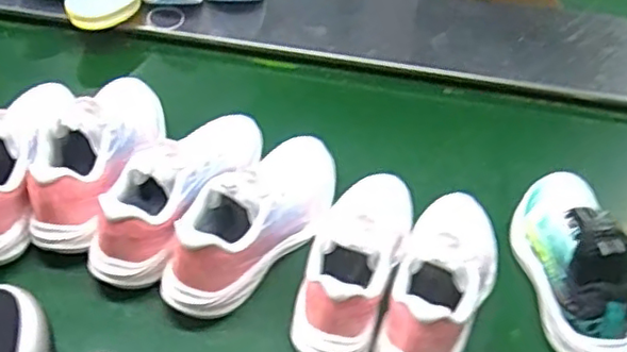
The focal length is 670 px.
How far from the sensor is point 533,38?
1036mm

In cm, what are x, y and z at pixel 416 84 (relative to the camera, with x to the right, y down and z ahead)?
(14.9, -13.2, 96.1)

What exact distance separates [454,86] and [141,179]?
49.7 cm

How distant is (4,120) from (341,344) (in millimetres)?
411

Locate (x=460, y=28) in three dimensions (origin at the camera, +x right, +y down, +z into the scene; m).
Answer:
(0.225, -0.227, 1.021)

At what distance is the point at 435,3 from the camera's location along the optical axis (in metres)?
1.052

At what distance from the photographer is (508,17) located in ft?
3.490

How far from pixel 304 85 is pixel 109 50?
0.294 meters

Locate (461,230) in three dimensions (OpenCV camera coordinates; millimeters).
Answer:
(163, 60, 734)

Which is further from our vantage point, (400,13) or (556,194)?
(400,13)

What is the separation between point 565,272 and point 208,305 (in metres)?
0.348

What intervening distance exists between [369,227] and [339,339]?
109 millimetres

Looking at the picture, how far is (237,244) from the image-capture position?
63.8 cm

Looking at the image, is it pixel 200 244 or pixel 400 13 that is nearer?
pixel 200 244

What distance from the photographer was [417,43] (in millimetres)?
986

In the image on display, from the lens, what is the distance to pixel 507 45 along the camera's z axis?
1024mm

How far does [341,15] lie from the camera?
1010 mm

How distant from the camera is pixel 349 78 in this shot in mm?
967

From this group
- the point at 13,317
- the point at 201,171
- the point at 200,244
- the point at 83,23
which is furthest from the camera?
the point at 83,23

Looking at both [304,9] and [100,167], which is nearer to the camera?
[100,167]

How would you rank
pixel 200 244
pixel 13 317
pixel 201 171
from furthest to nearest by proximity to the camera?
pixel 201 171 > pixel 200 244 > pixel 13 317

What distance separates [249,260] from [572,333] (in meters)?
0.323

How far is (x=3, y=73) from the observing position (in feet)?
3.289
